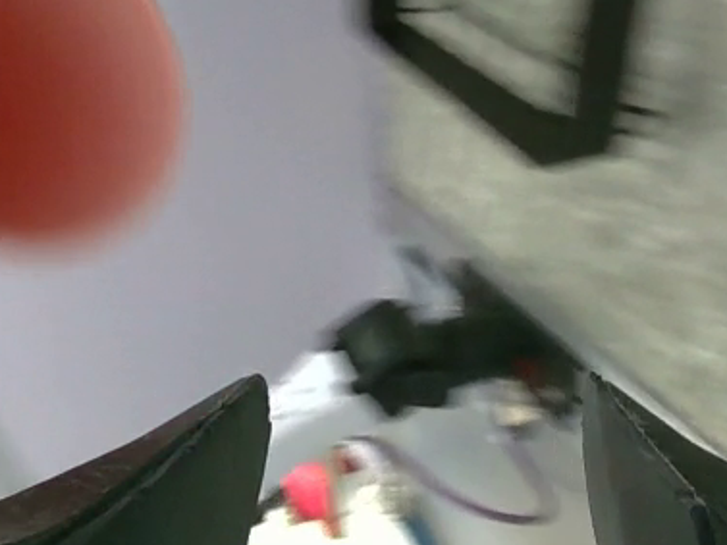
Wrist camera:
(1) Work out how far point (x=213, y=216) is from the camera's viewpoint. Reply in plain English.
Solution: From the viewpoint of this photo, point (x=213, y=216) is 81.7 cm away.
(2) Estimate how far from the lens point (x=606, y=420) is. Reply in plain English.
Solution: From the viewpoint of this photo, point (x=606, y=420) is 11.8 cm away.
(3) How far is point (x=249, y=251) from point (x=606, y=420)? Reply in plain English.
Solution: Point (x=606, y=420) lies at a distance from point (x=249, y=251) of about 75.0 cm.
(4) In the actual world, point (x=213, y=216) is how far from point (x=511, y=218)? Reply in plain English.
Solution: The 3D distance between point (x=213, y=216) and point (x=511, y=218) comes to 35.1 cm.
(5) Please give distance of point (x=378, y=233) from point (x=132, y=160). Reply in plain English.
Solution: Measured in 3D, the distance from point (x=378, y=233) to point (x=132, y=160) is 67.9 cm.
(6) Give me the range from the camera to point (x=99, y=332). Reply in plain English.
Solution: The range from the camera to point (x=99, y=332) is 82.9 cm.
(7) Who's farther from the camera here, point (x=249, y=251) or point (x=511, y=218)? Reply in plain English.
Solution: When point (x=249, y=251) and point (x=511, y=218) are compared by camera distance, the farther is point (x=249, y=251).
